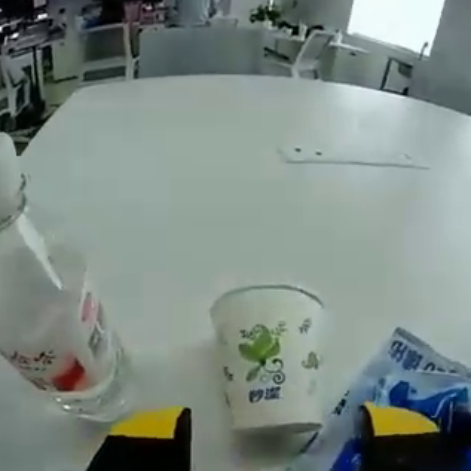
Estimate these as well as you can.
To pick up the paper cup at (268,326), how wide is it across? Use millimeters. 57 millimeters
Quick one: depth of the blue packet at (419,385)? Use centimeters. 18.3 centimeters
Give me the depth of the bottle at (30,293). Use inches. 3.3 inches
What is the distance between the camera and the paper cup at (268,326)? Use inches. 6.6 inches
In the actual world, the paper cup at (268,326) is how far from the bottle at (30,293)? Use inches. 4.7 inches
